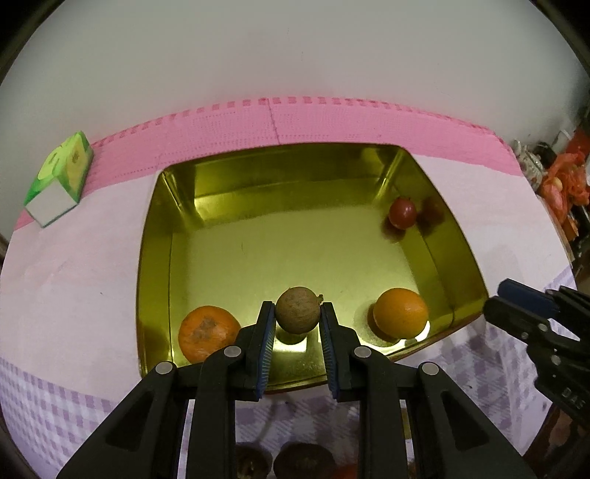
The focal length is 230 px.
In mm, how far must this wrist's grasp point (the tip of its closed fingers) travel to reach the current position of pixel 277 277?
47

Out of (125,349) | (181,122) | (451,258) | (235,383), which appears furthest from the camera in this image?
(181,122)

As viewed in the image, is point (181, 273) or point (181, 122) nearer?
point (181, 273)

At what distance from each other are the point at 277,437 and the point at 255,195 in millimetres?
204

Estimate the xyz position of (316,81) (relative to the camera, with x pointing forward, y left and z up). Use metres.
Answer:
(0.301, -0.034, 0.280)

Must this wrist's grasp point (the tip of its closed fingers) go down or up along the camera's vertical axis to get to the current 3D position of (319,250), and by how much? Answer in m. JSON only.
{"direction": "up", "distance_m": 0.034}

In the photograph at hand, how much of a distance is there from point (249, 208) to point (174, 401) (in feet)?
0.561

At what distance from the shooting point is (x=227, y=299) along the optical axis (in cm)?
16.2

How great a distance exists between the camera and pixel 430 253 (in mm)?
190

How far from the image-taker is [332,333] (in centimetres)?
9.1

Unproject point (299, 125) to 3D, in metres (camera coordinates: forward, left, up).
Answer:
(0.280, -0.005, 0.171)

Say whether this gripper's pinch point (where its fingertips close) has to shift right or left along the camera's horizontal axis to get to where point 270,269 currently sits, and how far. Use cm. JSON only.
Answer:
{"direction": "left", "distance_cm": 2.0}

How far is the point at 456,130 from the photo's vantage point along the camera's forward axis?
336 mm

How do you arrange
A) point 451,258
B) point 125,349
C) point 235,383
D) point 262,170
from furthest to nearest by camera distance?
point 262,170
point 451,258
point 125,349
point 235,383

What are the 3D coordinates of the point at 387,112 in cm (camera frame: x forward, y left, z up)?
(32.5, -16.3, 24.4)

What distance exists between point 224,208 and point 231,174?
32mm

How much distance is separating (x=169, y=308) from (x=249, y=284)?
6.8 centimetres

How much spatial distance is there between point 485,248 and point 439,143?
0.670ft

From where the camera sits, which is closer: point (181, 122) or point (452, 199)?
point (452, 199)

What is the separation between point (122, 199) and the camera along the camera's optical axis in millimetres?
203

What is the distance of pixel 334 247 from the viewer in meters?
0.189

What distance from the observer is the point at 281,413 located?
0.124m

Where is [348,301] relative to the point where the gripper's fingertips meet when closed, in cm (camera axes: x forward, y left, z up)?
(3.7, -4.0, -0.5)

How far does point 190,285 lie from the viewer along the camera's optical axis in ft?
0.538

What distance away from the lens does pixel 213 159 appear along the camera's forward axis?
171mm

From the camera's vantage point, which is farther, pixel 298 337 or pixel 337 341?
pixel 298 337
